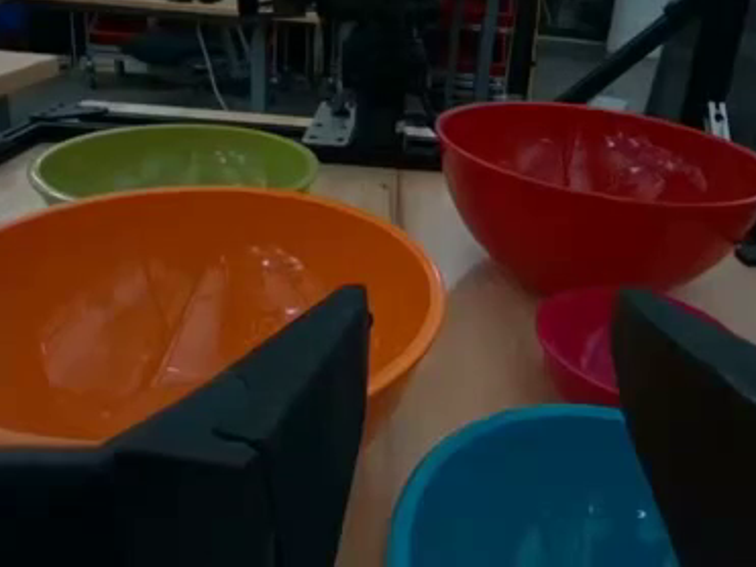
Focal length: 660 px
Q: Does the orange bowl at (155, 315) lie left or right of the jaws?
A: left
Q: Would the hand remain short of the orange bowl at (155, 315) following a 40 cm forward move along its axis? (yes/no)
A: no
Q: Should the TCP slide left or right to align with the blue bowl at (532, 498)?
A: right
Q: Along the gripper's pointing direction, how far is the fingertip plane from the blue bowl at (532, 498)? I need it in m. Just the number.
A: 0.117
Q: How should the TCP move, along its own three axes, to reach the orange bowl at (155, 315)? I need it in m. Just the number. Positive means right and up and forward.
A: [-0.172, -0.126, 0.225]
